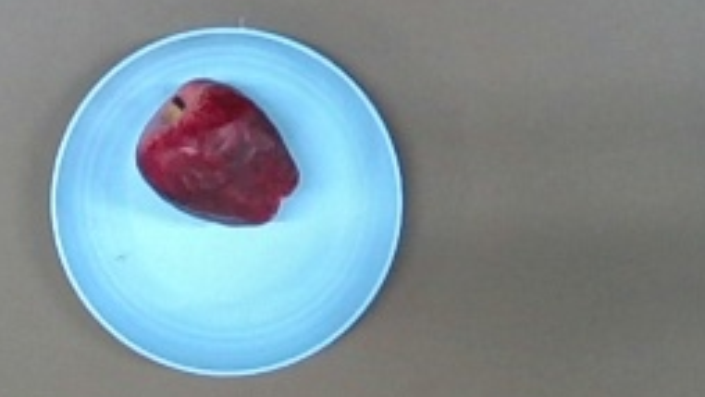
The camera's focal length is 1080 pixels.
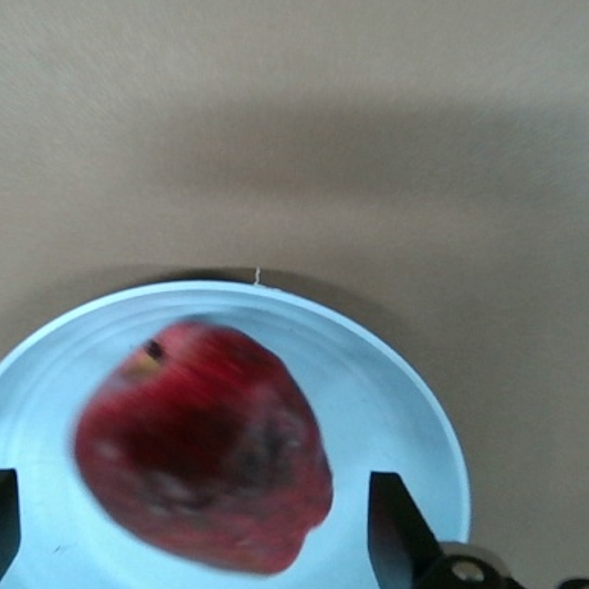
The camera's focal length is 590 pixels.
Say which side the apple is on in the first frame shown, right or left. left
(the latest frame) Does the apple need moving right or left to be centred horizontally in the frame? right
